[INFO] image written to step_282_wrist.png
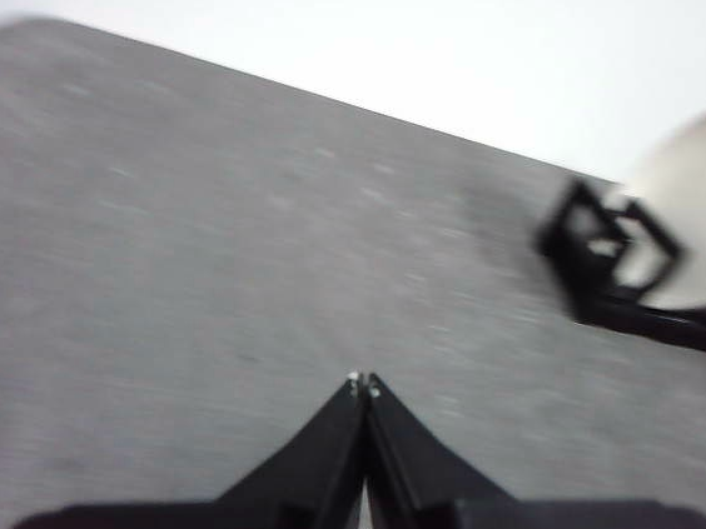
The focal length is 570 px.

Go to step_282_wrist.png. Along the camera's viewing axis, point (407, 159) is 64 cm out.
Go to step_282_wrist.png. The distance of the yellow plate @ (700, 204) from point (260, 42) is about 52 cm.
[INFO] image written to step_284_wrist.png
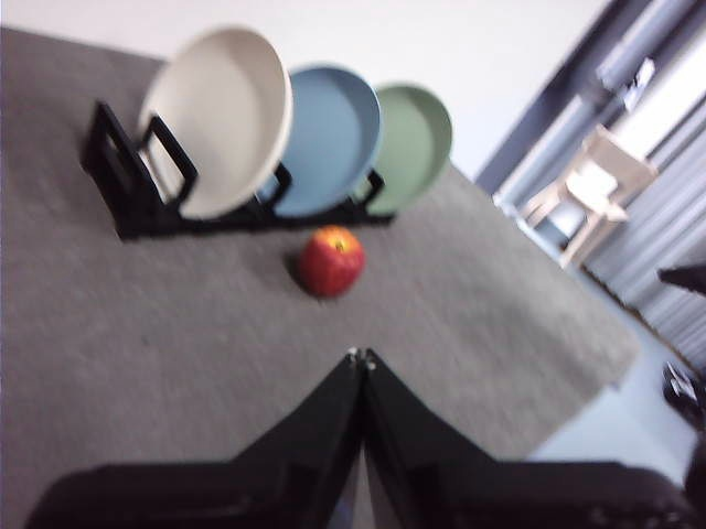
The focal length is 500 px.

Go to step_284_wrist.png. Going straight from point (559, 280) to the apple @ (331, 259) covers 58 cm.
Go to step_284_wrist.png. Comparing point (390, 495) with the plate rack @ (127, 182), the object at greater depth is the plate rack @ (127, 182).
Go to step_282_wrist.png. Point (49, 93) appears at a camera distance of 50 cm.
